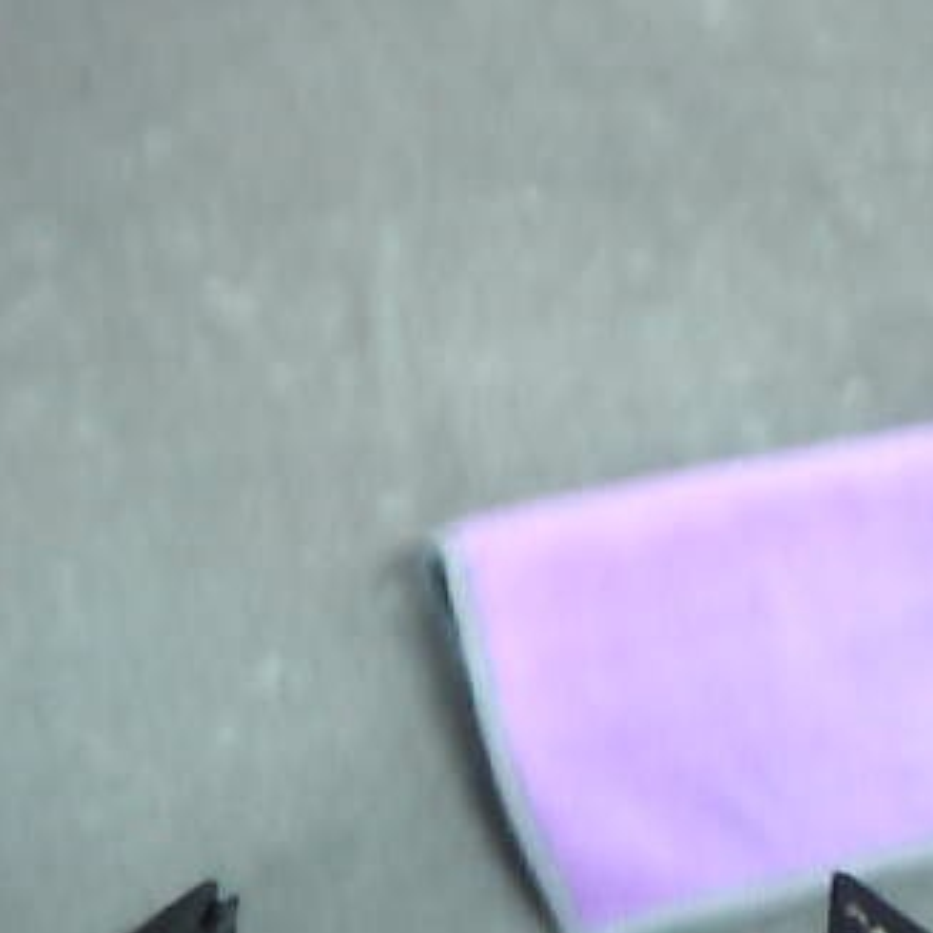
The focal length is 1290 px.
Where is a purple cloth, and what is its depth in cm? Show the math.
Location: (766, 671)
Endpoints: (781, 454), (888, 862)
Size in pixels = sqrt((888 - 781)^2 + (862 - 454)^2) = 422 px
Physical size ≈ 13.2 cm
Distance from the camera = focal length * physical size / size in pixels = 1290 * 13.2 / 422 = 40.4 cm
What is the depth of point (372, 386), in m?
0.409
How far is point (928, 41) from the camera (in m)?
0.584
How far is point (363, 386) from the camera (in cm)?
40.8
